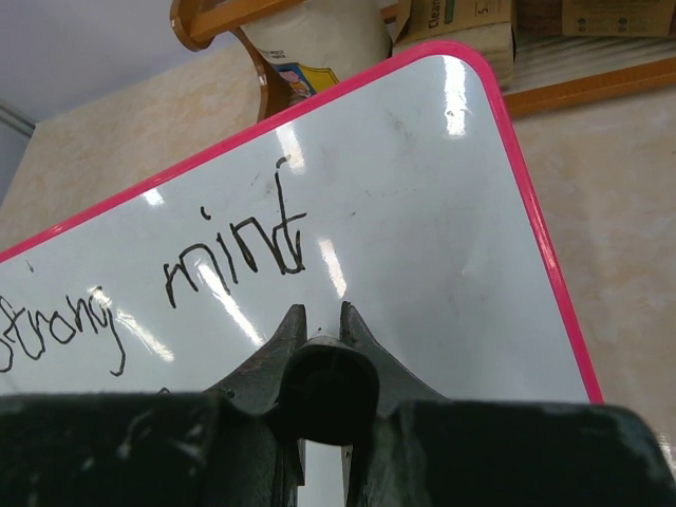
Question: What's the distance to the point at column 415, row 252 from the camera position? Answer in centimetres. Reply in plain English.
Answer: The estimated depth of the point at column 415, row 252 from the camera is 19.4 cm.

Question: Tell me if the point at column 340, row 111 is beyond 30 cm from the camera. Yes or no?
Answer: No

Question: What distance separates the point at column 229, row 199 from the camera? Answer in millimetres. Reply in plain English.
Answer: In this image, the depth of the point at column 229, row 199 is roughly 208 mm.

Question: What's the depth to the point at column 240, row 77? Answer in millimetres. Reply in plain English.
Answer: The depth of the point at column 240, row 77 is 583 mm.

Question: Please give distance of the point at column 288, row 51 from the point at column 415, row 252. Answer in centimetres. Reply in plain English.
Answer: Taking depth into account, the point at column 288, row 51 and the point at column 415, row 252 are 27.2 cm apart.

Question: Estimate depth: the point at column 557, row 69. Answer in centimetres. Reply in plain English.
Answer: Looking through the camera, the point at column 557, row 69 is about 36.3 cm away.

